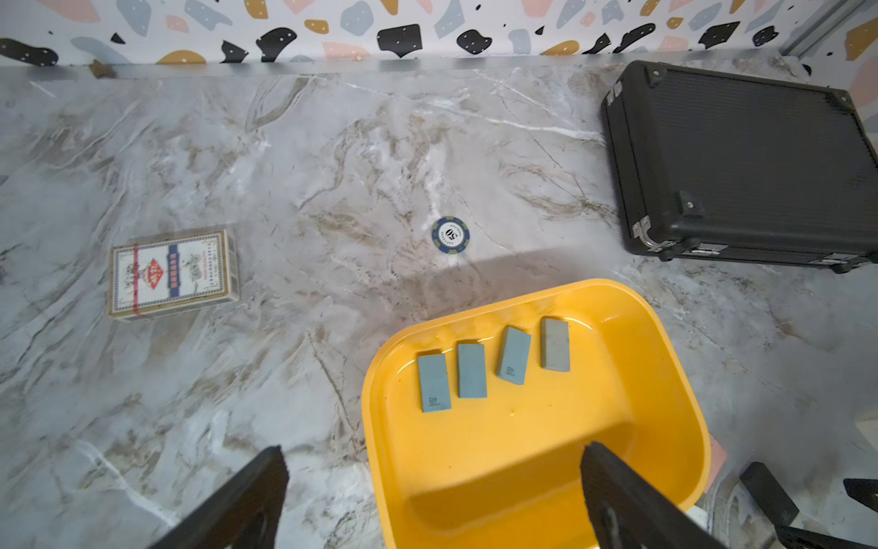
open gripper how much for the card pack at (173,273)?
6.1 cm

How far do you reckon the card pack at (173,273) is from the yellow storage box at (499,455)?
31.1 cm

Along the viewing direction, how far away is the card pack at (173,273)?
26.0 cm

